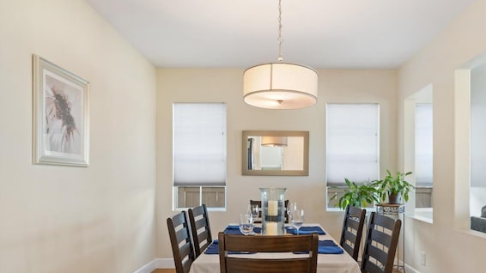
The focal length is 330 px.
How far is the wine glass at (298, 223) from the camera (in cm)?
252.6
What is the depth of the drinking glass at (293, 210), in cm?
258.7
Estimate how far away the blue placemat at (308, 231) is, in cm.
273.5
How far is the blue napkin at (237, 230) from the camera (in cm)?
269.6
